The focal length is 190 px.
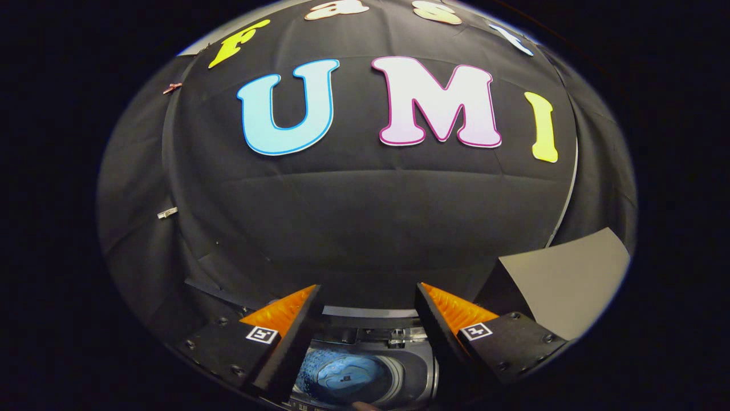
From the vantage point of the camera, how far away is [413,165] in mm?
452

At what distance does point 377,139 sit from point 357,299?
26.62 inches

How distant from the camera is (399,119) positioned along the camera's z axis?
0.400 metres

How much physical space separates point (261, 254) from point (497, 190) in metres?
0.846

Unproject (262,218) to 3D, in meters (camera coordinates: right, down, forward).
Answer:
(-0.351, 0.020, 0.539)

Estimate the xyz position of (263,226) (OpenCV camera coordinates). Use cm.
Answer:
(-35.8, 5.1, 55.2)

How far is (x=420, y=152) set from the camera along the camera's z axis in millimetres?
436

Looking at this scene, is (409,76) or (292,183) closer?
(409,76)

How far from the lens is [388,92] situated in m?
0.367

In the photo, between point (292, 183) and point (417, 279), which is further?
point (417, 279)

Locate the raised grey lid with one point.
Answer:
[564, 279]

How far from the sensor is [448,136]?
0.411 meters

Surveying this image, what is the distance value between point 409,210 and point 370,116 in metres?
0.304

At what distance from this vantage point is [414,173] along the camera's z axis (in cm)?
46.1

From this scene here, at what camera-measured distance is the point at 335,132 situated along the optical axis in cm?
42.1

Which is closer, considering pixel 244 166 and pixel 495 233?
pixel 244 166

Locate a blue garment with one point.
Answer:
[342,377]

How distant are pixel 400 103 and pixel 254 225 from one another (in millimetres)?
619

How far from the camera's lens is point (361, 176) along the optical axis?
0.471 m

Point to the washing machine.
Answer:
(411,365)
